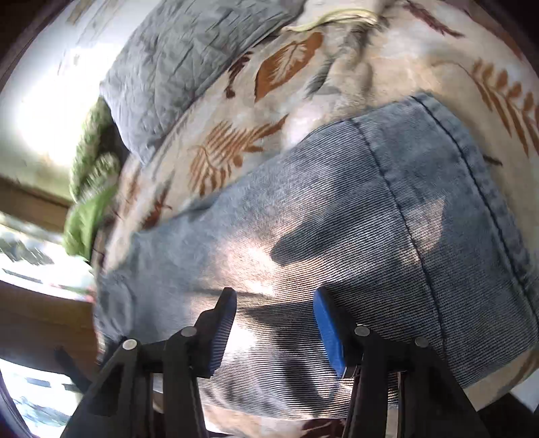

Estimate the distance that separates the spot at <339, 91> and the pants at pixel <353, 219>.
10.2 cm.

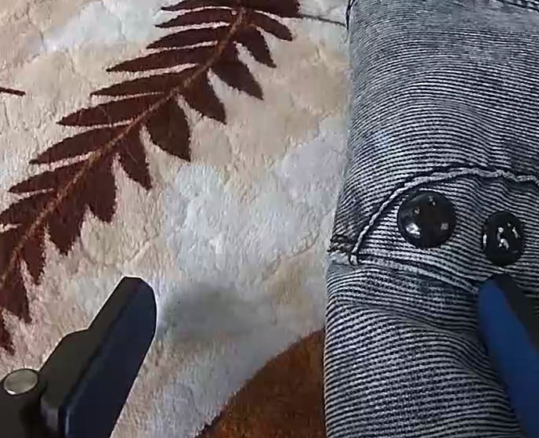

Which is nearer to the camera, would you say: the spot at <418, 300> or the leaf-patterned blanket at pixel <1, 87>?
The spot at <418, 300>.

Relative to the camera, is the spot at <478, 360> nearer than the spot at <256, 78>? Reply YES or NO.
YES.

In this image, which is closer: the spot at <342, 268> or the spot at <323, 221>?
The spot at <342, 268>.

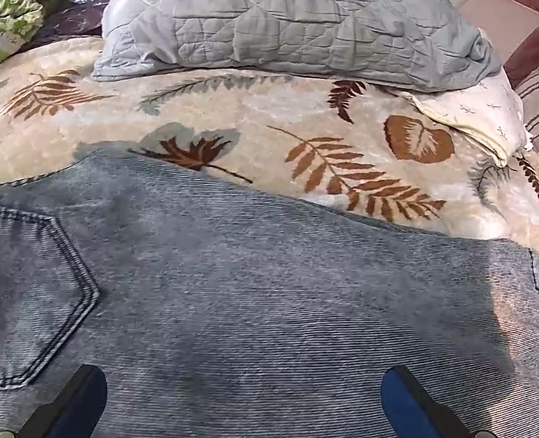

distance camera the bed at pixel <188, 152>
28.4 cm.

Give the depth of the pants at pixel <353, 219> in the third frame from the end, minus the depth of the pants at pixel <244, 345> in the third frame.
-3.7 cm.

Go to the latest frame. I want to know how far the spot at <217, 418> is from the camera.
12.2 cm.

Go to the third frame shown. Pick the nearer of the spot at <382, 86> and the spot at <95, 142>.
The spot at <95, 142>.

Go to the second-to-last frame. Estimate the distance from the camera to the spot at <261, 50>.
19.2 cm.

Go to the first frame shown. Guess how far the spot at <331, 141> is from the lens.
11.9 cm.

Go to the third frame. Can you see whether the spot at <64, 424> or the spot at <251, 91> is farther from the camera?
The spot at <251, 91>.

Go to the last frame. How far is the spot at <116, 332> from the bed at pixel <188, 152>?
18.3 cm.

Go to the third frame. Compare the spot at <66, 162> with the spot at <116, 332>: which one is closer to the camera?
The spot at <116, 332>.

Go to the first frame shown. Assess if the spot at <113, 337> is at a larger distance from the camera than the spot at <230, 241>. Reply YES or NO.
YES.

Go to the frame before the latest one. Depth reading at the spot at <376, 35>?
13.9 cm.

